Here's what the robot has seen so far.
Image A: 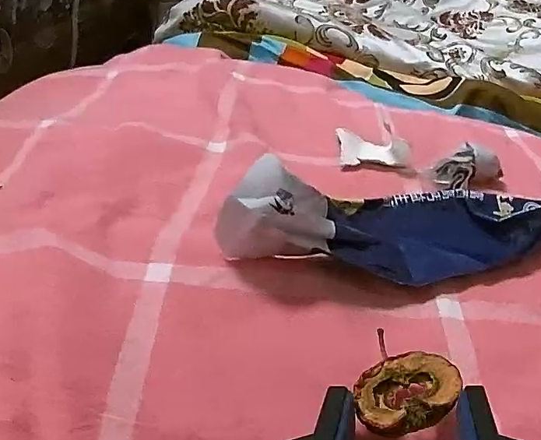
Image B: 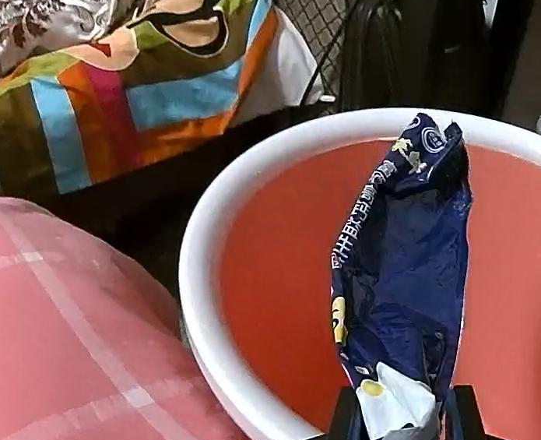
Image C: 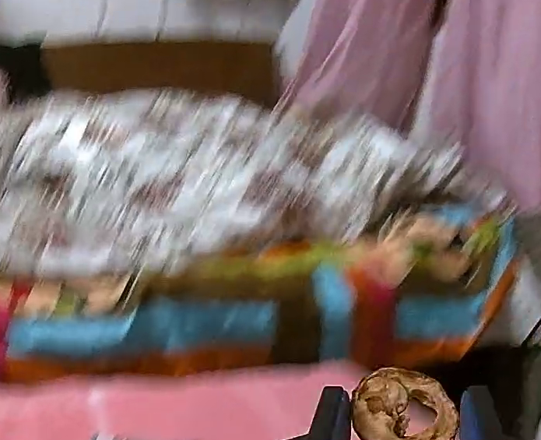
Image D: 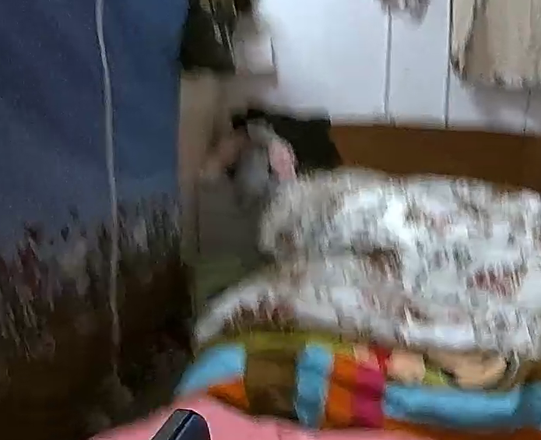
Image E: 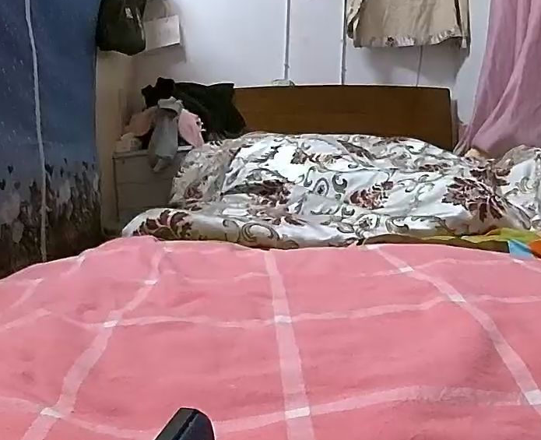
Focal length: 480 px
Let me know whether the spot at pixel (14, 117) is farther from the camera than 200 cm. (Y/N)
N
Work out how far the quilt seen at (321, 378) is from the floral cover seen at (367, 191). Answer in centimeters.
107.1 cm
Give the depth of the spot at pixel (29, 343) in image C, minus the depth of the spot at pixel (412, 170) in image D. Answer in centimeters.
-193.4 cm
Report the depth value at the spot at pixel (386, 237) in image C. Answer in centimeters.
93.7 cm
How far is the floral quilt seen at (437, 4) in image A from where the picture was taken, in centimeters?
100.6 cm
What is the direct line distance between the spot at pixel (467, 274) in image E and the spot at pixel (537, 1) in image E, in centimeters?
166.6 cm
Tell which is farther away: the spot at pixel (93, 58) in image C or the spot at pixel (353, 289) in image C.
the spot at pixel (93, 58) in image C
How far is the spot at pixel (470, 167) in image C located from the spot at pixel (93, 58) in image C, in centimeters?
196.3 cm
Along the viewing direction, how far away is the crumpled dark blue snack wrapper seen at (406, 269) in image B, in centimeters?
14.7 cm
